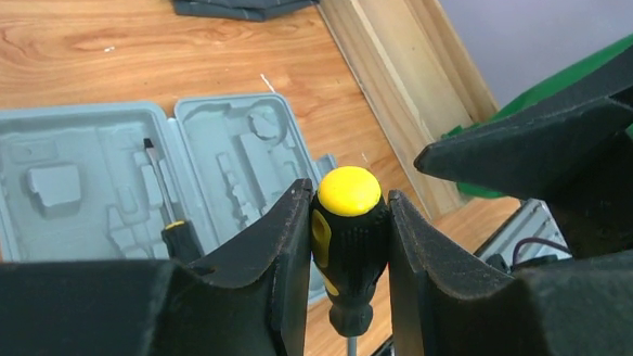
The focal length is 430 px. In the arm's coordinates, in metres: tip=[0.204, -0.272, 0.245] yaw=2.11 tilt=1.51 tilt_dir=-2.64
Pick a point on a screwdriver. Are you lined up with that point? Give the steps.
Screwdriver: at (350, 216)
Where the gripper would land if lowered straight down: (154, 315)
Error right in the image ≈ -0.016 m (measured in the arm's xy plane; from this camera angle, the point appears right of the landing spot)
Error up in the image ≈ -0.021 m (measured in the arm's xy plane; from this camera angle, the point appears above the landing spot)
Image right, in the arm's axes = (cos(yaw), sin(yaw)) = (cos(2.11), sin(2.11)) = (-0.513, 0.858)
Image up, in the arm's axes = (-sin(yaw), cos(yaw)) = (-0.858, -0.513)
Move = error right * image right + error up * image up = -0.016 * (-0.513, 0.858) + (-0.021) * (-0.858, -0.513) = (0.026, -0.003) m
Goal = tip + move = (0.204, -0.272) + (0.026, -0.003) = (0.230, -0.275) m
Distance to move = sqrt(0.026^2 + (-0.003)^2) = 0.026 m
Lined up (within 0.02 m)? 0.026 >= 0.02, so no
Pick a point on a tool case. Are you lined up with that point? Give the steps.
Tool case: at (80, 196)
Where the gripper would land if lowered straight down: (154, 315)
Error right in the image ≈ -0.073 m
Error up in the image ≈ 0.066 m
Image right, in the arm's axes = (cos(yaw), sin(yaw)) = (cos(2.11), sin(2.11)) = (-0.513, 0.858)
Image up, in the arm's axes = (-sin(yaw), cos(yaw)) = (-0.858, -0.513)
Move = error right * image right + error up * image up = -0.073 * (-0.513, 0.858) + 0.066 * (-0.858, -0.513) = (-0.019, -0.096) m
Goal = tip + move = (0.204, -0.272) + (-0.019, -0.096) = (0.185, -0.368) m
Distance to move = sqrt((-0.019)^2 + (-0.096)^2) = 0.098 m
Lined up (within 0.02 m)? 0.098 >= 0.02, so no
